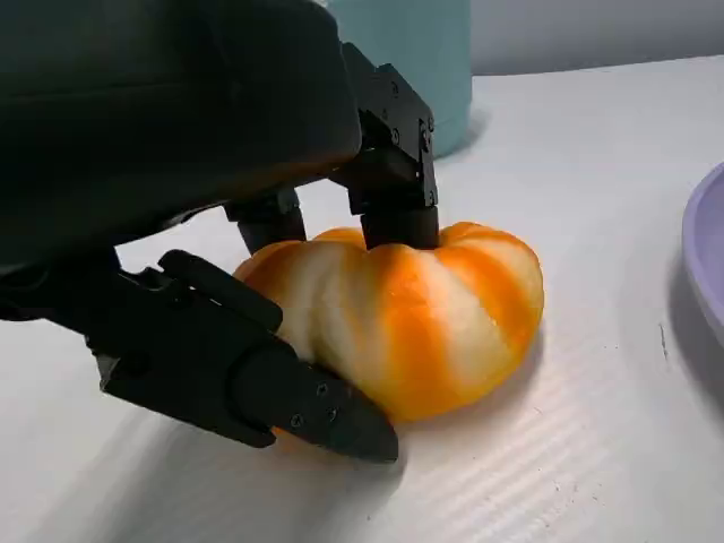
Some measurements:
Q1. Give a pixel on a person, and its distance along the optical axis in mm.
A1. I can't spot any person.

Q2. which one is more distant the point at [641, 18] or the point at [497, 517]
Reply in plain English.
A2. Between the point at [497, 517] and the point at [641, 18], the one that lies farther from the camera is the point at [641, 18].

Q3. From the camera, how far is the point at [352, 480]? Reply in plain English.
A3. The distance from the camera to the point at [352, 480] comes out to 126 mm.

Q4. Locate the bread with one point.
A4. [413, 312]

